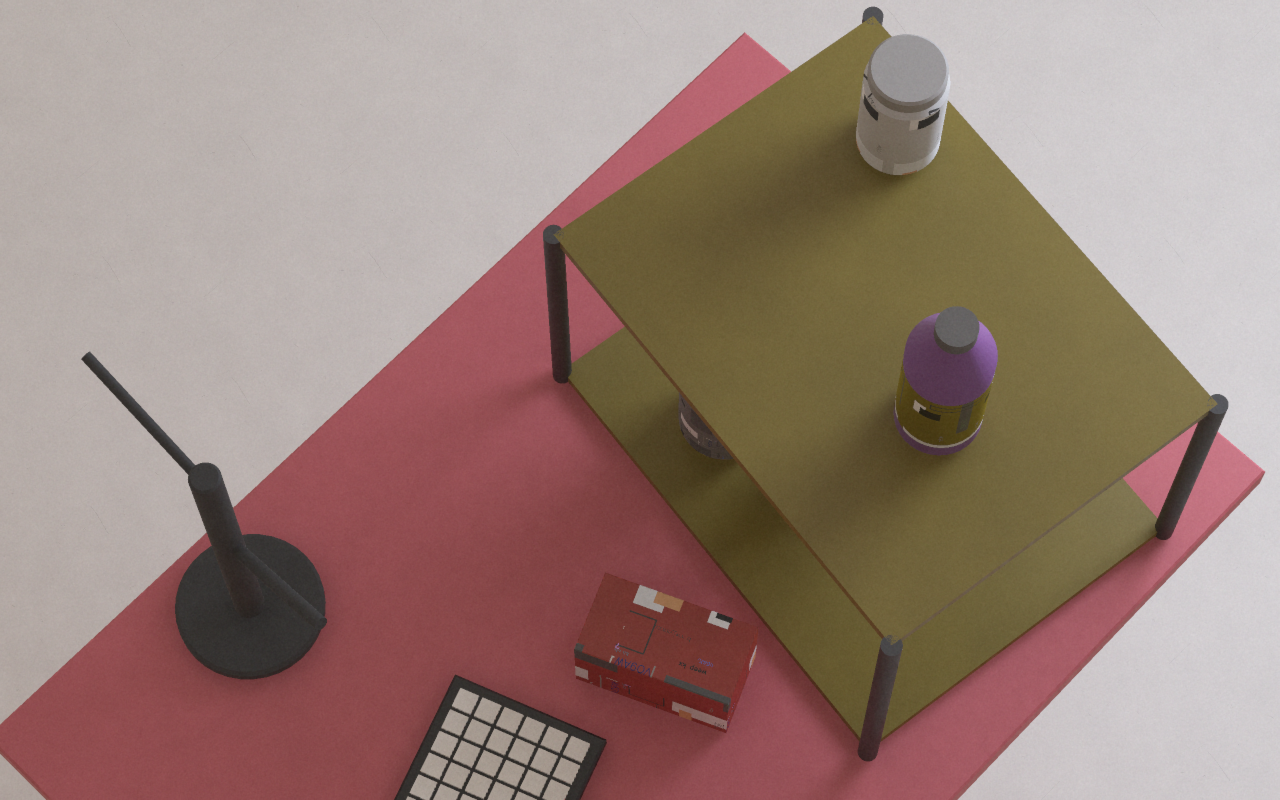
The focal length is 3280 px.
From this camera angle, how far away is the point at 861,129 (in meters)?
2.406

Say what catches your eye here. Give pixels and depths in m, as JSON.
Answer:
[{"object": "box", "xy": [665, 652], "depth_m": 2.502}, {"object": "jar", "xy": [903, 104], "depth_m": 2.331}]

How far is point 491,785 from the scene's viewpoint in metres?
2.528

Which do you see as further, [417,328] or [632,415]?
[417,328]

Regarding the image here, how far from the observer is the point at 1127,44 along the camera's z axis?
3847 mm

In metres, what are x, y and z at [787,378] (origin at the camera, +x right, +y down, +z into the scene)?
(0.107, -0.016, 2.376)

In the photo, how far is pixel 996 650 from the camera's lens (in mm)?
2572

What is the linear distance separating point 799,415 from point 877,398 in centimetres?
5.8

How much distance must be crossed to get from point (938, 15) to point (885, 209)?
1479mm

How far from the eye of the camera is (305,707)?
2.567 m

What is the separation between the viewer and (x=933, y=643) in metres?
2.575

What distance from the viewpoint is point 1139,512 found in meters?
2.615

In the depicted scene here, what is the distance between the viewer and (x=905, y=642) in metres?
2.575

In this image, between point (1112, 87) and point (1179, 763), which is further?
point (1112, 87)

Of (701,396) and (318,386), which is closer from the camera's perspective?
(701,396)

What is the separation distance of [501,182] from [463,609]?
1.256m

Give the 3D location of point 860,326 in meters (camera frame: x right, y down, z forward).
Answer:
(0.161, -0.054, 2.391)

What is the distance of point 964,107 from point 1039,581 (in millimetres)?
1316
